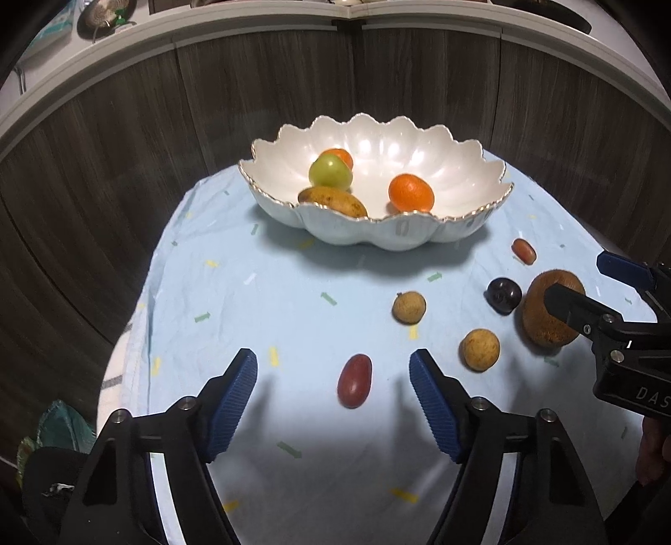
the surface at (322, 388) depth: 14.7 centimeters
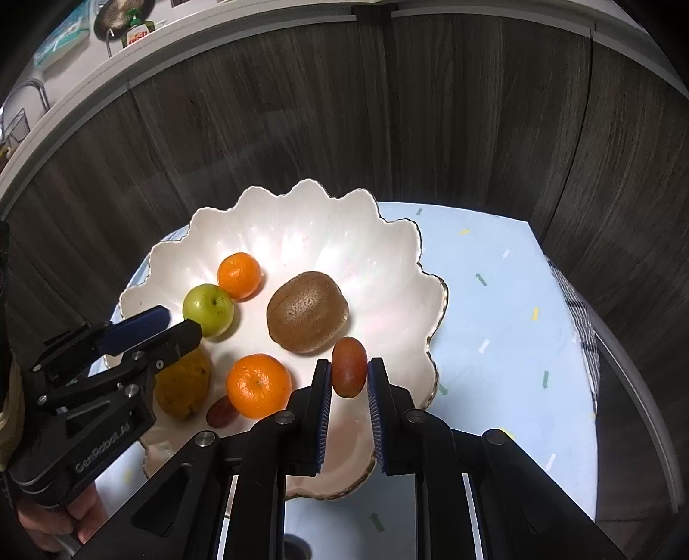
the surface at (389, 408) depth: 8.4 centimeters
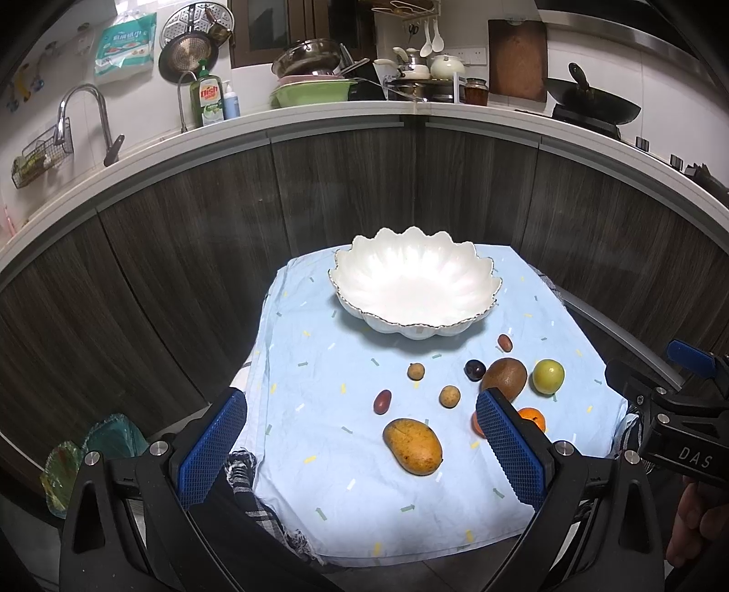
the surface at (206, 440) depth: 7.2 centimeters
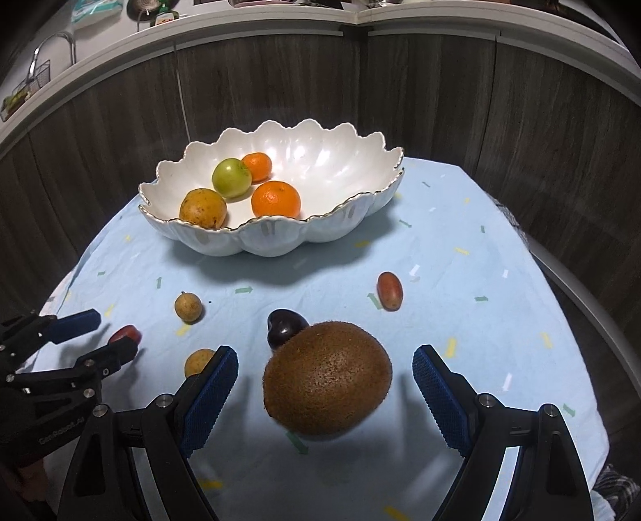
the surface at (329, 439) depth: 10.9 centimeters
